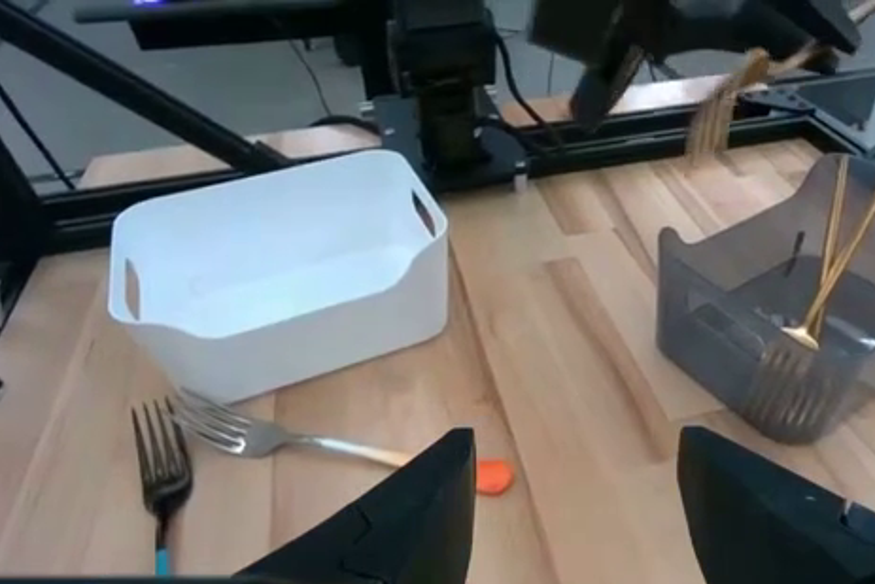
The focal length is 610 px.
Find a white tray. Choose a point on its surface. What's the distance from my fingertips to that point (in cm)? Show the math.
Where the fingertips would meet: at (587, 447), depth ≈ 10.9 cm
White tray: at (278, 267), depth ≈ 46.6 cm
Forward = object depth - fingertip depth = 46.6 - 10.9 = 35.7 cm
Right of the fingertips ≈ -20.1 cm
Down from the fingertips ≈ -7.7 cm
Straight-line distance = sqrt(forward^2 + right^2 + down^2) = sqrt(35.7^2 + (-20.1)^2 + (-7.7)^2) = 41.7 cm
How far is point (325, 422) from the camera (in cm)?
37.1
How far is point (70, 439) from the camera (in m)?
0.36
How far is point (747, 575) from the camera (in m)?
0.08
